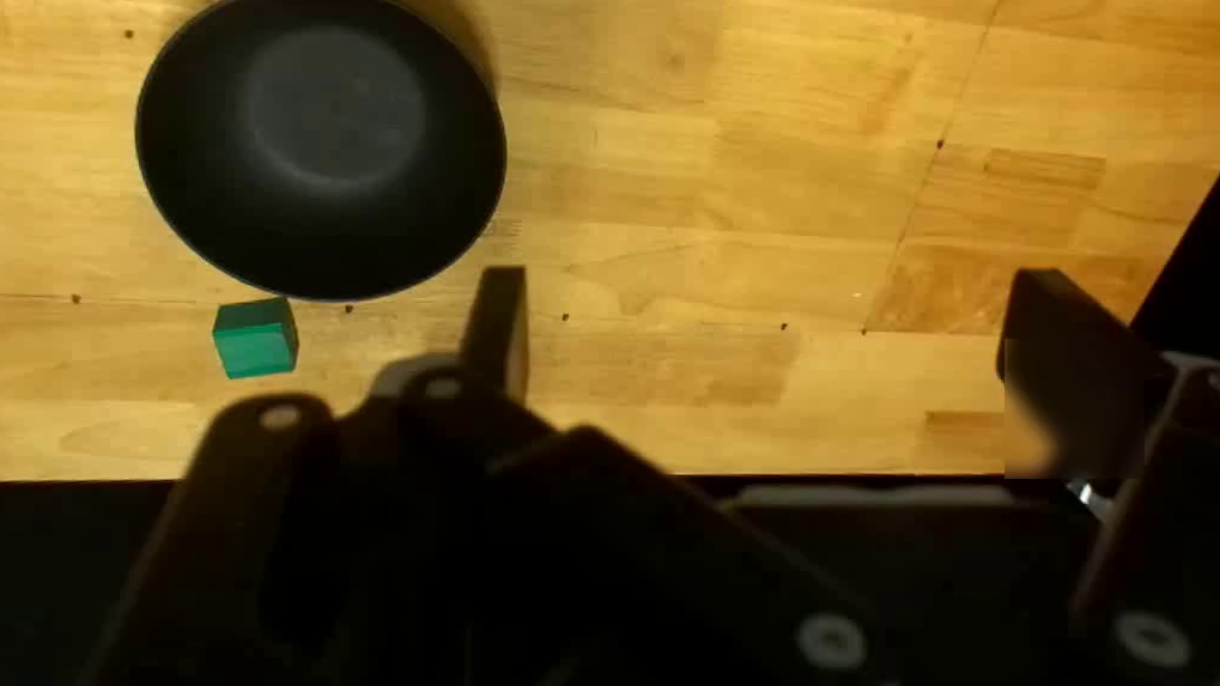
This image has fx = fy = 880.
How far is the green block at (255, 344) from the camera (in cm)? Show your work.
Physical span ≈ 4.5 cm
Edges: (250, 302), (259, 376)
Span in the image = √((259 - 250)² + (376 - 302)²) = 75 px
Depth = focal length × physical span / span in the image = 880 × 4.5 / 75 = 52.8 cm
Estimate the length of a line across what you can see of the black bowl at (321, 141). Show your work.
Physical span ≈ 17.7 cm
Edges: (135, 127), (505, 158)
Span in the image = √((505 - 135)² + (158 - 127)²) = 371 px
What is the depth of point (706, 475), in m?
0.690
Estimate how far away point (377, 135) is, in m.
0.489
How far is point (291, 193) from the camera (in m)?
0.496
